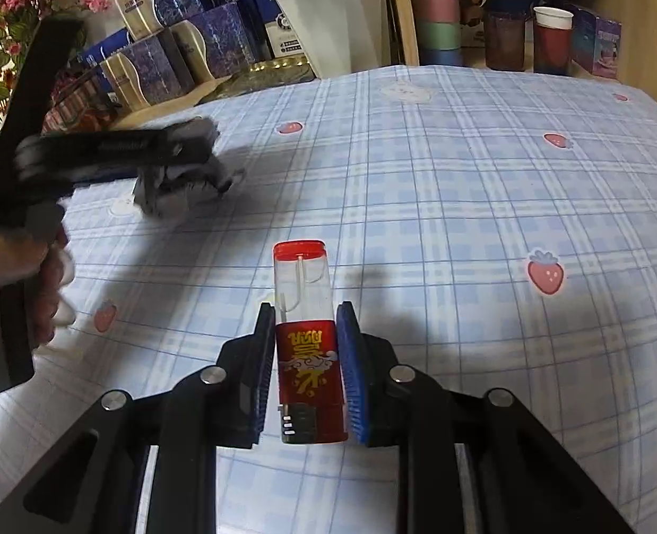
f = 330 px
Q1. Would you say the spot at (307, 214) sits under 9.8 cm away from the camera? Format: JSON
A1. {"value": false}

Q2. Say which is more distant from the camera: the spot at (167, 67) or the spot at (199, 375). Format: JSON
A2. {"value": "spot at (167, 67)"}

Q3. Depth of the spot at (37, 199) from the viewer, in centimeters? Round it. Format: JSON
A3. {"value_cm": 11}

Q4. What distance separates the spot at (277, 72) from the camera, in centimeters? Round it. Format: JSON
A4. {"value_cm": 54}

Q5. I want to know how far the spot at (110, 70) is from the camera. Report lengths in centimeters. Round it. Format: JSON
A5. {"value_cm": 56}

Q6. Judging from the image, how far is the spot at (277, 72) from the spot at (167, 67), in centimeters? Round it. Format: JSON
A6. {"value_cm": 26}

